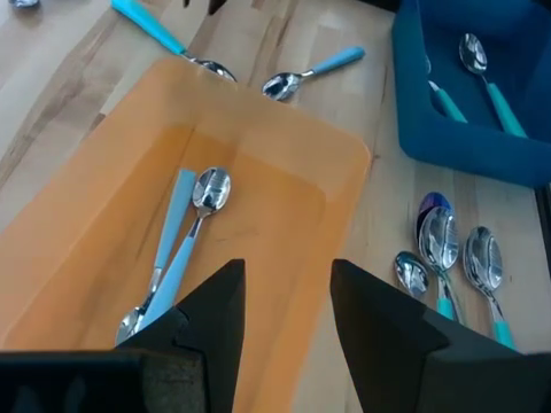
If the end effector should aim straight at the light-blue handle near column 352, row 53, what in-plane move is needed? No need to be exact. -> The offset is 0.10 m right and 0.08 m up.
gripper pushed 0.078 m where it points... still short of the orange tray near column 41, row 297? -> yes
The teal spoon handle near column 509, row 121: offset from the fingertips, in the hand frame? No need to be exact. -> Shift 0.28 m right, 0.01 m up and 0.34 m forward.
How far forward of the tool tip is the light-blue handle near column 352, row 53, along the tool axis? No need to be exact. -> Around 0.38 m to go.
